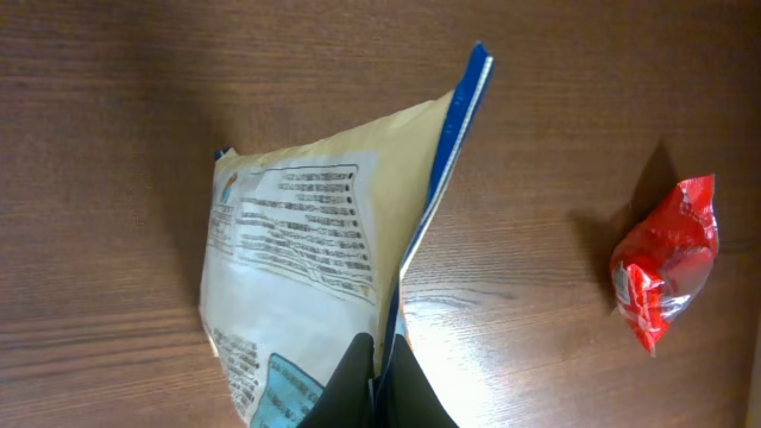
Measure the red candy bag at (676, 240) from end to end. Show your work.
Real size ~ 14.8 cm
Edge pixels: (624, 316), (712, 190)
Size in pixels = sqrt((712 - 624)**2 + (316 - 190)**2) = 154 px
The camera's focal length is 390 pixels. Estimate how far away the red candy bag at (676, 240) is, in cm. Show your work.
Distance = focal length * real size / size in pixels = 390 * 14.8 / 154 = 37.5 cm
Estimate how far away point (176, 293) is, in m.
0.259
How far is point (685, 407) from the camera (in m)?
0.450
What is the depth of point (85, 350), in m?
0.246
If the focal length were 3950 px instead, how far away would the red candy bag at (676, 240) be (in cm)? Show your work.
Distance = focal length * real size / size in pixels = 3950 * 14.8 / 154 = 379.6 cm
